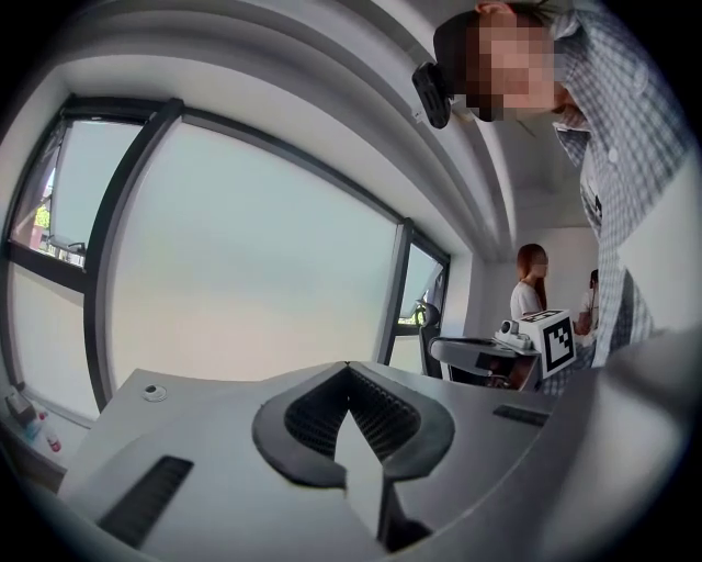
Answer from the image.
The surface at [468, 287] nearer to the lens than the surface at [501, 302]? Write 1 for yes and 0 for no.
1

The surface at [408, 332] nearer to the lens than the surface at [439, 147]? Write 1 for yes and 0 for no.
0

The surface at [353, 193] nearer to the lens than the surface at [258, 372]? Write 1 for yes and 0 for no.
0

